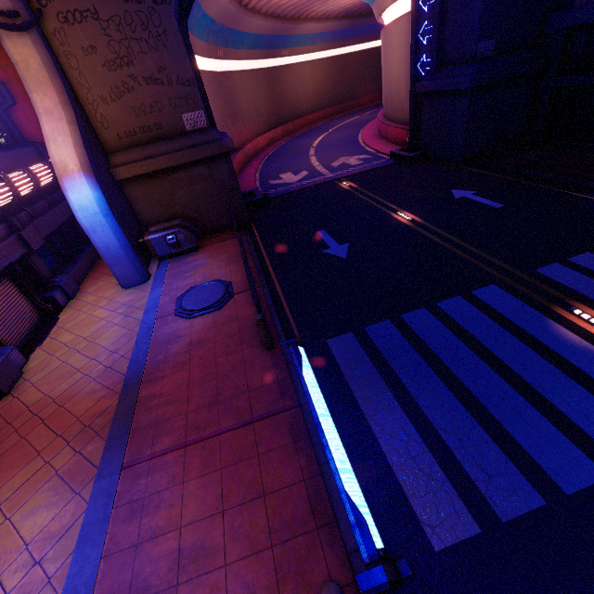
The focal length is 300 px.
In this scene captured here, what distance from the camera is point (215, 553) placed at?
4.42m

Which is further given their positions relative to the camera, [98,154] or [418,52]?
[418,52]

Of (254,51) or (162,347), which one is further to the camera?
(254,51)

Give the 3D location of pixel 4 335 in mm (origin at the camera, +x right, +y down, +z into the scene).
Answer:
(-9351, 1230, 9484)

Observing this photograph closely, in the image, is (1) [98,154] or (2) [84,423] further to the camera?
(1) [98,154]

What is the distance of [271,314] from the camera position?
8.87m

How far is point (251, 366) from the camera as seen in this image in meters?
7.33

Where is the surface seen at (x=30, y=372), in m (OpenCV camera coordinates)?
(-7.95, 2.25, 8.85)

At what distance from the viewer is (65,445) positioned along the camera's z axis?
21.3ft

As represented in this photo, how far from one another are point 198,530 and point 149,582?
2.68ft

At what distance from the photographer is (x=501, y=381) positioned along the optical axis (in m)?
5.93

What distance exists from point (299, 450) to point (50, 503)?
15.5 ft

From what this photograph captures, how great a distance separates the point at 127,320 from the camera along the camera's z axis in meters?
10.1

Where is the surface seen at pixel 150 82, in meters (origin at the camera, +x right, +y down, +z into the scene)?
(-5.87, -8.62, 11.92)

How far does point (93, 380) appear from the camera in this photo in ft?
26.4

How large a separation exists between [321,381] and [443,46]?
19436mm

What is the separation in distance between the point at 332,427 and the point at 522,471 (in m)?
3.06

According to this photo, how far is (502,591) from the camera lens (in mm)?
3697

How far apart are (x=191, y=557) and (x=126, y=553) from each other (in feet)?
3.64

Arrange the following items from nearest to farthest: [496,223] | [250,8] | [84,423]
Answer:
[84,423], [496,223], [250,8]

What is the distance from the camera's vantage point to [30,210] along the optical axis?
1191cm

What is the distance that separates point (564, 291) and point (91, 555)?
11261 mm

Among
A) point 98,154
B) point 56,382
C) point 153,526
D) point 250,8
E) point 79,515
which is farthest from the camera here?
point 250,8
